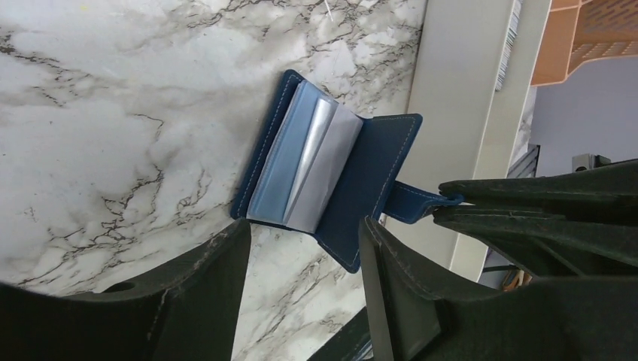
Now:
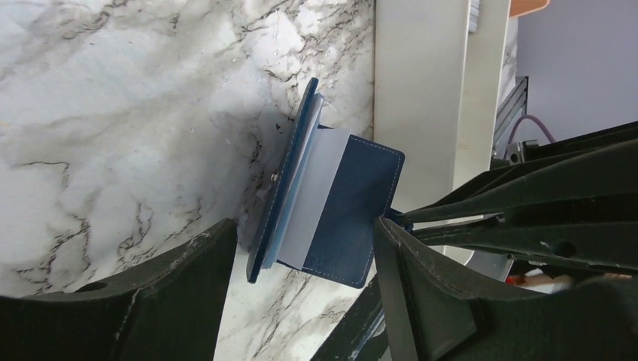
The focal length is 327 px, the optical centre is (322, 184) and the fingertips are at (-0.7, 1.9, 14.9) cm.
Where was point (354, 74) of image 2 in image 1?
[391, 106]
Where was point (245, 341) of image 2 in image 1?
[253, 324]
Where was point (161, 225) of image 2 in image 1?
[214, 193]
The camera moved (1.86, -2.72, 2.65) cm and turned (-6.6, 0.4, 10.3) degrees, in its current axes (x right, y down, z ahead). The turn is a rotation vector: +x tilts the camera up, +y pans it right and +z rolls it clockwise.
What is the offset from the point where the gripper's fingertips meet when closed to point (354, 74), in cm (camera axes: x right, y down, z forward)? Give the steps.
Match in image 1: (391, 106)
Lens distortion: small
Without the rotation = (391, 106) rotated by (6.6, -0.4, -10.3) degrees = (372, 54)
Disparity in y = 54 - 74 = -20 px
Pixels from centre = 54 - 184 = -130 px
Depth = (focal length × move down - pixels from centre × move ahead) / disparity = (327 × (-2.72) - (-130) × 2.65) / (-20) = (-889.44 - (-344.5)) / (-20) = -544.94 / (-20) = 27.2 cm
Right of the camera = (x - centre x) × depth / focal length = (354 - 322) × 27.2 / 327 = 2.7 cm
Down from the camera = (y - centre y) × depth / focal length = (74 - 184) × 27.2 / 327 = -9.1 cm
From the fingertips = (right, down, depth) - fingertips = (2.7, -9.1, 27.2) - (-0.7, 1.9, 14.9) = (3.4, -11.0, 12.3) cm
Between the fingers? no
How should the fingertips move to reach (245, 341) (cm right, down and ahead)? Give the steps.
Match in image 1: (253, 324)
Lens distortion: small
Without the rotation = (253, 324) rotated by (6.6, -0.4, -10.3) degrees = (275, 291)
Disparity in y = 291 - 341 = -50 px
Pixels from centre = 291 - 184 = 107 px
Depth = (focal length × move down - pixels from centre × move ahead) / disparity = (327 × (-2.72) - 107 × 2.65) / (-50) = (-889.44 - 283.55) / (-50) = -1172.99 / (-50) = 23.5 cm
Right of the camera ≈ -5.5 cm
Down from the camera ≈ 11.4 cm
From the fingertips = (right, down, depth) - fingertips = (-5.5, 11.4, 23.5) - (-0.7, 1.9, 14.9) = (-4.8, 9.5, 8.6) cm
Between the fingers? no
